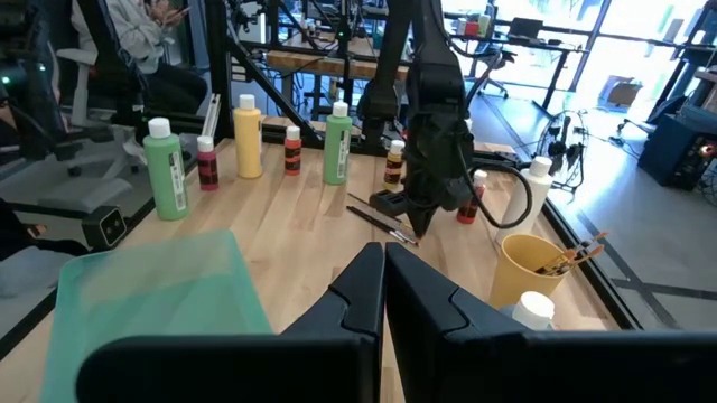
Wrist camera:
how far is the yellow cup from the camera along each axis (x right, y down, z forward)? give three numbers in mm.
(228, 67, 477)
